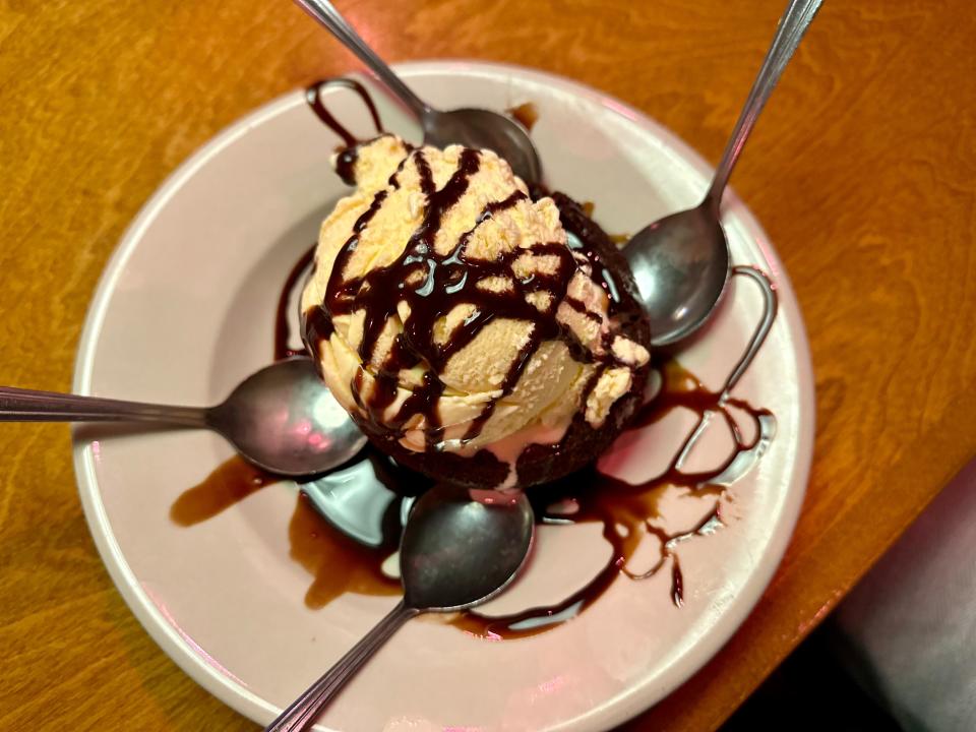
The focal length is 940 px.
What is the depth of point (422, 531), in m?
0.28
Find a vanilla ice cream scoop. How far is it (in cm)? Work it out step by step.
Position in the image: (461, 312)
Endpoints: (339, 160), (595, 455)
Size in pixels = sqrt((595 - 339)**2 + (455 - 160)**2) = 391 px
Physical size ~ 10.6 cm
Depth = focal length * physical size / size in pixels = 940 * 10.6 / 391 = 25.5 cm
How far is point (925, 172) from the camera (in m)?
0.32
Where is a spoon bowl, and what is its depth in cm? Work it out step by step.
Position in the image: (288, 420)
Endpoints: (208, 410), (365, 442)
Size in pixels = sqrt((365 - 208)**2 + (442 - 410)**2) = 160 px
Physical size ~ 4.9 cm
Depth = focal length * physical size / size in pixels = 940 * 4.9 / 160 = 28.8 cm
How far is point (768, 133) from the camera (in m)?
0.32
